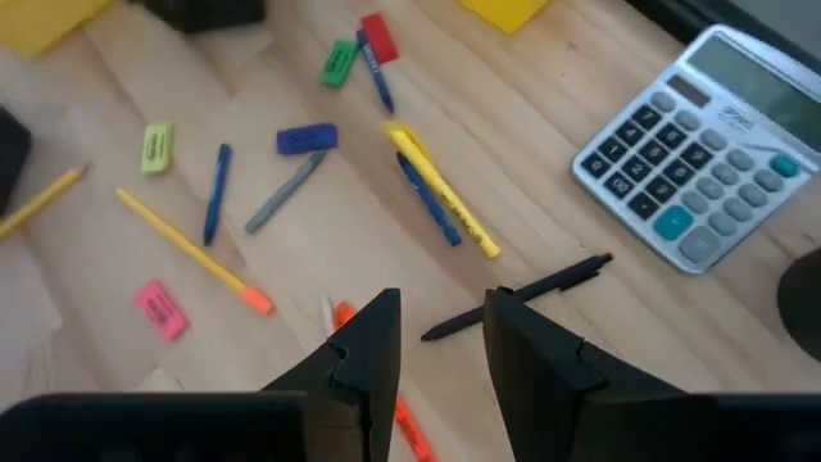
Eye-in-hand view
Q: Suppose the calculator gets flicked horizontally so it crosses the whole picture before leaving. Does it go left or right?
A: Left
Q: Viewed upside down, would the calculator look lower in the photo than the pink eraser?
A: Yes
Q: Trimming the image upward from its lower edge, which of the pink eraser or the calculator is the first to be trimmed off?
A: The pink eraser
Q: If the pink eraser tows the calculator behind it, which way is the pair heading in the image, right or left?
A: Left
